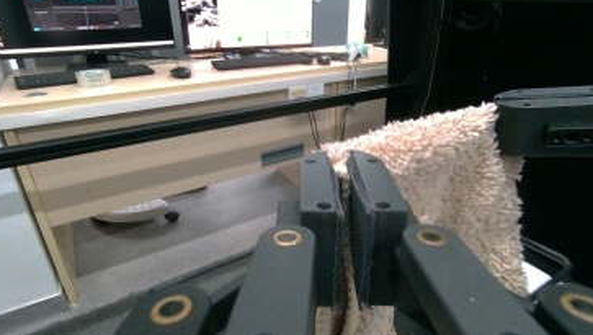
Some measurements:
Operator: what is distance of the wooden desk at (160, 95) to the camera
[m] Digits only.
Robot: 1.2
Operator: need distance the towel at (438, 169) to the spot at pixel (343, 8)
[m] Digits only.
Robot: 5.3
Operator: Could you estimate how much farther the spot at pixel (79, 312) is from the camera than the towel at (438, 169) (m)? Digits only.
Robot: 1.1
